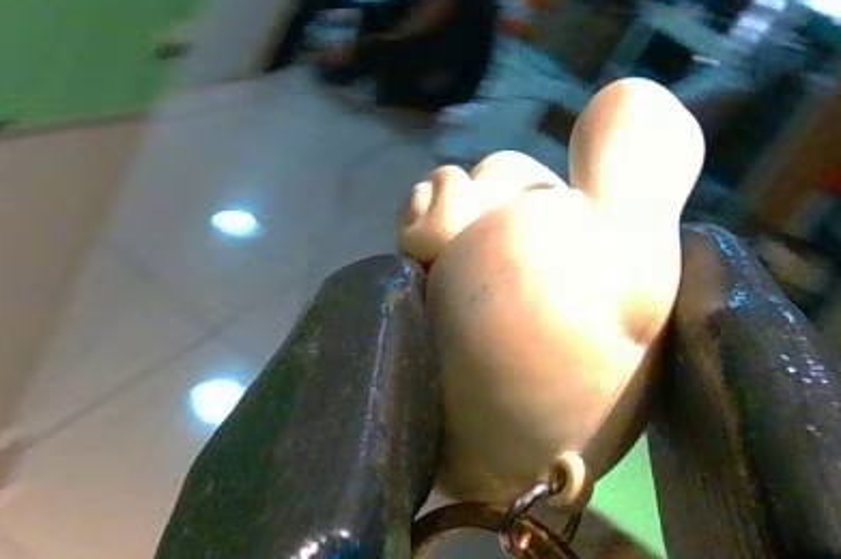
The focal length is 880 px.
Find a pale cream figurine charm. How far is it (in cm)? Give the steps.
Location: (558, 284)
Opposite edges: (428, 315), (680, 270)
Apparent size = sqrt((680 - 428)^2 + (315 - 270)^2) = 256 px
Actual size: about 2.5 cm
Depth = focal length * actual size / apparent size = 880 * 2.5 / 256 = 8.6 cm
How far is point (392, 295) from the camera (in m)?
0.082
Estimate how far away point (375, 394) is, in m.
0.069
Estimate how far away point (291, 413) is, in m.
0.066
